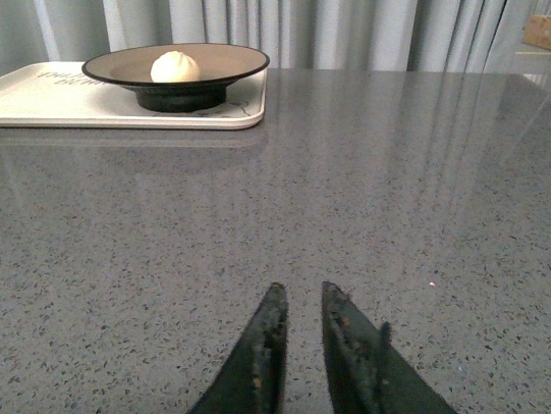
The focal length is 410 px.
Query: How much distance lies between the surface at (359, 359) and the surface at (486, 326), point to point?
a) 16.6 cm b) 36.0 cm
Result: a) 16.6 cm
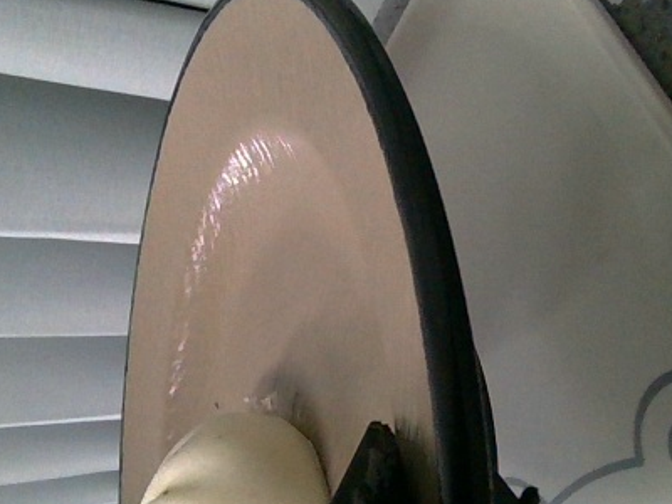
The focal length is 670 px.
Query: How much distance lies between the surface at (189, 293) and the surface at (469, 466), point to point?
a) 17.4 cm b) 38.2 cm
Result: a) 17.4 cm
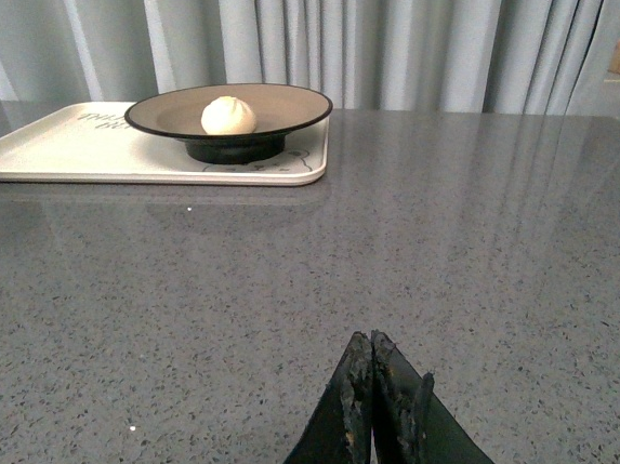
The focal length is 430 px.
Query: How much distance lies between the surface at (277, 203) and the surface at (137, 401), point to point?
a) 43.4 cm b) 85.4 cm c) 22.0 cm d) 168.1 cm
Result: c) 22.0 cm
